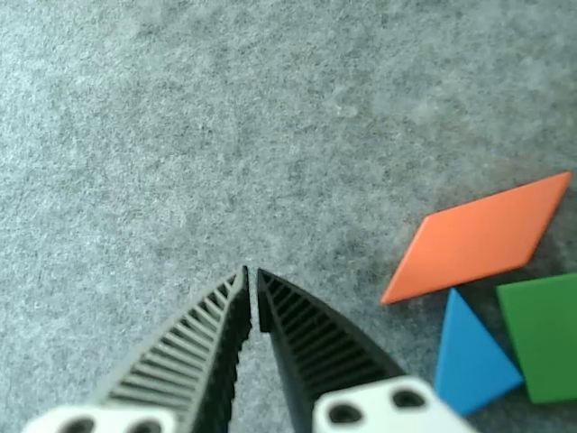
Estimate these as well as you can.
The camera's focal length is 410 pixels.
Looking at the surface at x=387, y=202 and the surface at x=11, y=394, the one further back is the surface at x=11, y=394.
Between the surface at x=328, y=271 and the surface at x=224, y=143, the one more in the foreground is the surface at x=328, y=271.
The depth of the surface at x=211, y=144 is 19 cm.
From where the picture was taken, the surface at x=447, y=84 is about 16 cm away.
